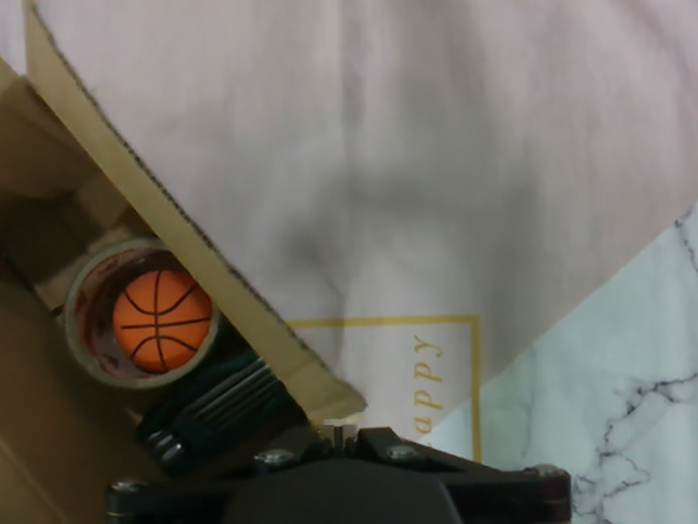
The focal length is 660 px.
distance camera the spot at (492, 342)
Answer in mm.
Answer:
Approx. 420 mm
Work out how far the spot at (131, 124) is from the camera's viewpoint. Answer in mm.
Answer:
Approx. 427 mm
Say the depth of the spot at (553, 447). Answer in mm.
Answer:
Approx. 416 mm
Depth estimate for the spot at (277, 31), please. Answer in mm.
Answer:
Approx. 431 mm
What is the true 3D distance from the spot at (492, 342) to the spot at (169, 253)? Answer in mm.
Answer:
Approx. 207 mm
